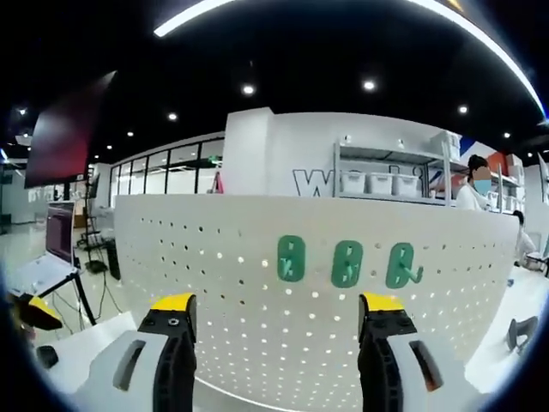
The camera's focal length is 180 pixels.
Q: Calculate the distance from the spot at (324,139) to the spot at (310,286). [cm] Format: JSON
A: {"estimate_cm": 266.0}
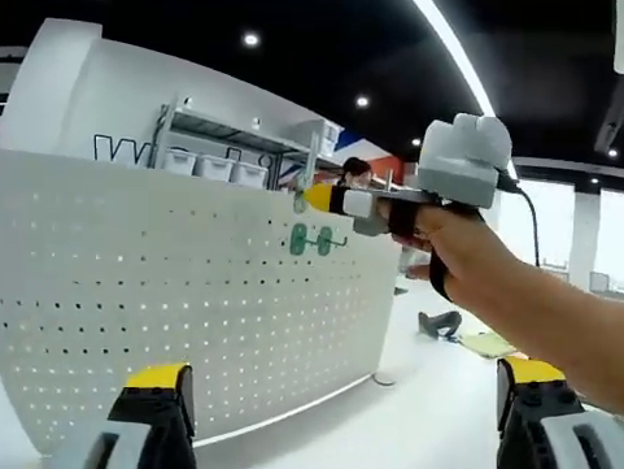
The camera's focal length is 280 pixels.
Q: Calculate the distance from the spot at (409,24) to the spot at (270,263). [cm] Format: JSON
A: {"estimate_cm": 256.2}
